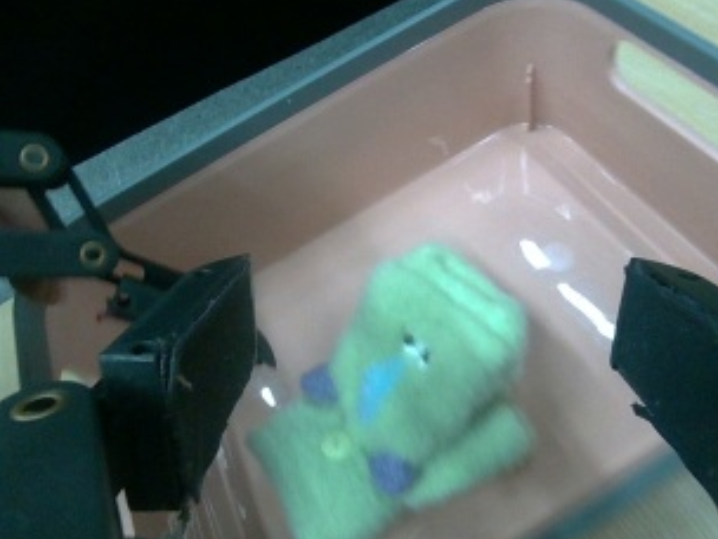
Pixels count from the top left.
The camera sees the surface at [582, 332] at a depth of twenty-two centimetres.
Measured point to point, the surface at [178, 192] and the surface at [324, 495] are fourteen centimetres apart.
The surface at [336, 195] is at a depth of twenty-seven centimetres.
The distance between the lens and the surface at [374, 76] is twenty-three centimetres.
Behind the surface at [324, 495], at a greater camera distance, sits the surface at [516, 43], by six centimetres.
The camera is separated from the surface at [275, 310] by twenty-seven centimetres.
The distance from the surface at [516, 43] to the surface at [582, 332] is fourteen centimetres.
